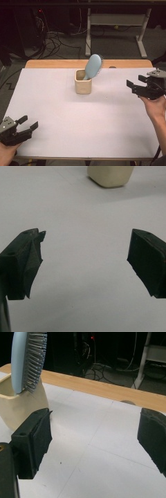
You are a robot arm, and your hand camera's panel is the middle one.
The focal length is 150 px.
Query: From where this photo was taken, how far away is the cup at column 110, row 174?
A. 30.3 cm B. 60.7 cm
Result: A. 30.3 cm
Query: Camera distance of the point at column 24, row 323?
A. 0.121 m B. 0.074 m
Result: A. 0.121 m
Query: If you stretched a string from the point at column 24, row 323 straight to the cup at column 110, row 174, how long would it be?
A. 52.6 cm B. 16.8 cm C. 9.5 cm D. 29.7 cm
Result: D. 29.7 cm
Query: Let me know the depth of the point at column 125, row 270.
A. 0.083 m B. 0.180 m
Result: B. 0.180 m
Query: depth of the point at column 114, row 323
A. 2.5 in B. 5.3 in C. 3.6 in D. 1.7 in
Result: B. 5.3 in
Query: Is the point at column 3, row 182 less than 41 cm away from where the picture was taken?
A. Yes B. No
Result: A. Yes
